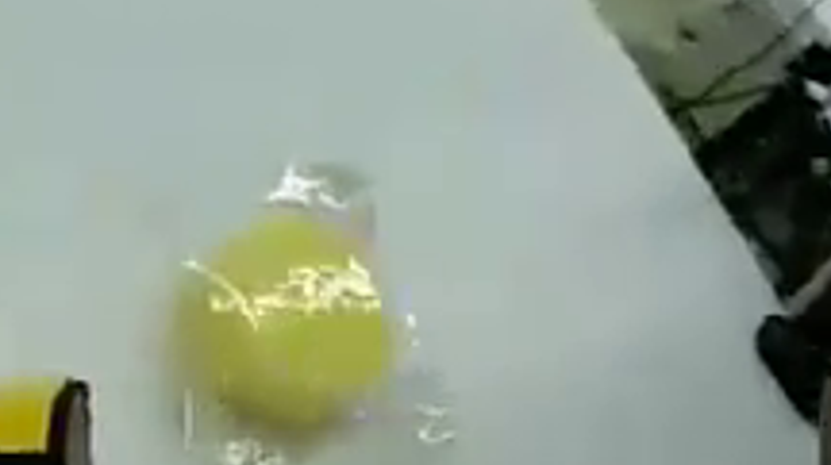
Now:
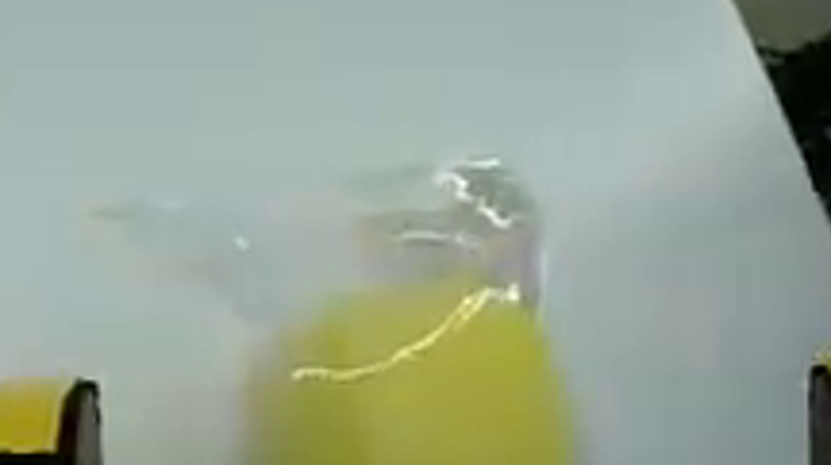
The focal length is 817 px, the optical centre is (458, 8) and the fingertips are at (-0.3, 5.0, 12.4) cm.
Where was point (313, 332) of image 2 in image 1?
[215, 259]
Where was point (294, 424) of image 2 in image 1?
[206, 323]
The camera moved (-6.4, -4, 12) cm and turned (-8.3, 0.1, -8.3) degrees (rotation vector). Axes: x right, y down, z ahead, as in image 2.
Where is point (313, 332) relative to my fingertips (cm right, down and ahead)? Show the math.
Same point in image 1: (215, 259)
Lens distortion: large, but it mostly cancels out here
Corrected for the turn = (215, 259) rotated by (8.3, -0.1, 8.3) degrees = (196, 98)
Disparity in y = 98 - 332 = -234 px
Pixels from centre = 98 - 8 = 90 px
Depth = (focal length × move down - pixels from centre × move ahead) / disparity = (817 × (-4) - 90 × 12) / (-234) = (-3268 - 1080) / (-234) = -4348 / (-234) = 18.6 cm
Right of the camera ≈ -3.5 cm
Down from the camera ≈ 7.9 cm
Offset = (right, down, depth) - fingertips = (-3.5, 7.9, 18.6) - (-0.3, 5.0, 12.4) = (-3.2, 2.9, 6.2) cm
Would the fingertips close on that exact spot? no
